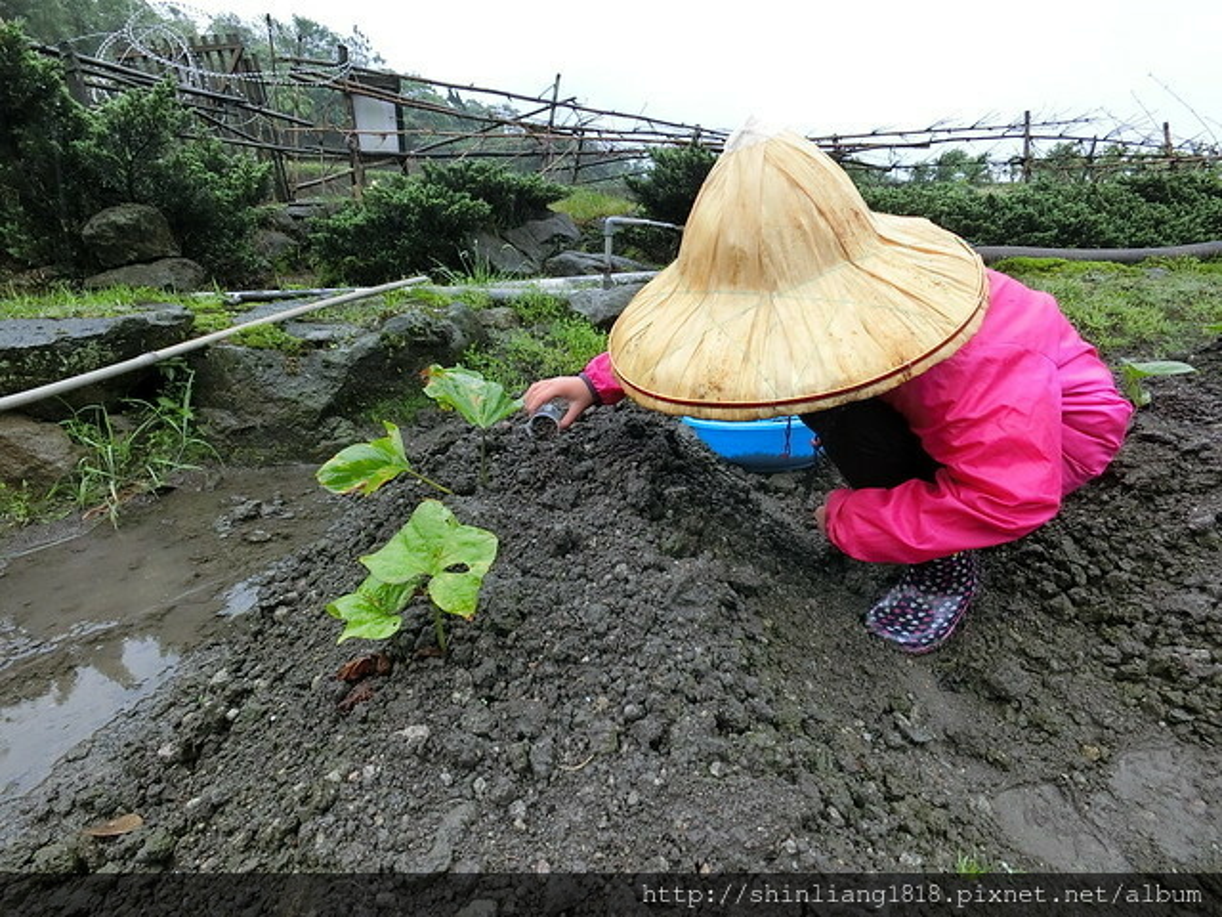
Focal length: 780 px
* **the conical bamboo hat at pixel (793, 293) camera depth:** 762 mm
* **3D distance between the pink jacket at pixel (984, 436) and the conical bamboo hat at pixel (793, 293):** 258 mm
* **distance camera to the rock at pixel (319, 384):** 1559 mm
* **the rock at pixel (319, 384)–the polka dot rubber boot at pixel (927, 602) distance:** 1191 mm
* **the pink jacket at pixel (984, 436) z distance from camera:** 812 mm
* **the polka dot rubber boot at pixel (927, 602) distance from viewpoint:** 957 mm
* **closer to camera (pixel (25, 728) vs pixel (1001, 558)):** pixel (25, 728)
